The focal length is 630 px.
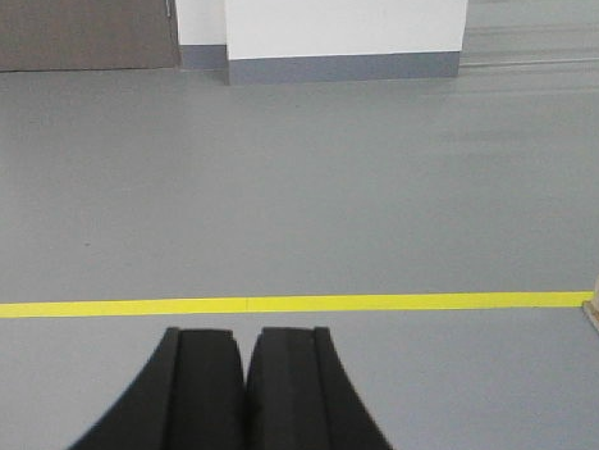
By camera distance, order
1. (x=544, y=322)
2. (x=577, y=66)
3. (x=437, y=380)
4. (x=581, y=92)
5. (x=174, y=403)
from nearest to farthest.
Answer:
(x=174, y=403) < (x=437, y=380) < (x=544, y=322) < (x=581, y=92) < (x=577, y=66)

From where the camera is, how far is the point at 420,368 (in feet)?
4.264

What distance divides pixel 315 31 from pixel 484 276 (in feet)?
4.479

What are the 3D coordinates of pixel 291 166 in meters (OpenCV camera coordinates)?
(-0.027, -0.188, 2.015)

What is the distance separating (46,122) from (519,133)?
1692 millimetres

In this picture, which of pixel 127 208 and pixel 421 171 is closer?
pixel 127 208

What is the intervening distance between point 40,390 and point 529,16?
234.4 cm

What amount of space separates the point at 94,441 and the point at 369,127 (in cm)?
219.7

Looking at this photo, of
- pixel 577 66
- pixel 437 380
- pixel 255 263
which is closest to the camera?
pixel 437 380

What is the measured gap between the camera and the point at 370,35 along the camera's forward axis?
8.303 feet

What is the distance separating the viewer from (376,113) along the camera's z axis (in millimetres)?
2336

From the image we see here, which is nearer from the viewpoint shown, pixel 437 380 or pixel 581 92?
pixel 437 380

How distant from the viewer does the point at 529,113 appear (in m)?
2.307

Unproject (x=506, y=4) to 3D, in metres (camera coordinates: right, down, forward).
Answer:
(0.828, -0.888, 2.622)

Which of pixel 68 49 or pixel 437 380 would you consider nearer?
pixel 437 380

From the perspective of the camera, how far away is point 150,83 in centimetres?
264.6

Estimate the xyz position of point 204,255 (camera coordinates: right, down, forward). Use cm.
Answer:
(-24.7, 8.0, 162.4)

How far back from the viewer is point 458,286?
4.967 ft

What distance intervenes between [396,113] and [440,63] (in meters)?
0.429

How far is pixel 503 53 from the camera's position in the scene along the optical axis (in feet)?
8.972

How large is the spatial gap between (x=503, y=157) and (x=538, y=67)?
831 millimetres

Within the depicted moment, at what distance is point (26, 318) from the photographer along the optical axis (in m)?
1.424

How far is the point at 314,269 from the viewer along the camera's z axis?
157.0 cm
